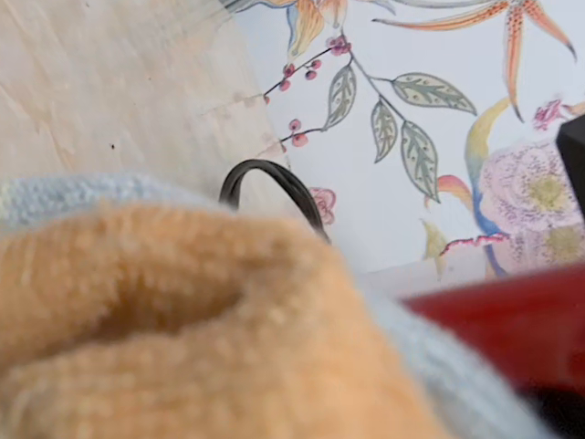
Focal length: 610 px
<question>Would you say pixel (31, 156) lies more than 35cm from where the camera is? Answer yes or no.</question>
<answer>No.</answer>
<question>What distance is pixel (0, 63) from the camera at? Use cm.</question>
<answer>22.9cm.</answer>
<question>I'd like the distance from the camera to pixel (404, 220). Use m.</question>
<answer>0.772m.</answer>
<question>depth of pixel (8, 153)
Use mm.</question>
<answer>212mm.</answer>
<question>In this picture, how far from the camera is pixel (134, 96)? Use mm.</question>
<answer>368mm.</answer>
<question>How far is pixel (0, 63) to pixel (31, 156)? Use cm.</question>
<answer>3.9cm.</answer>
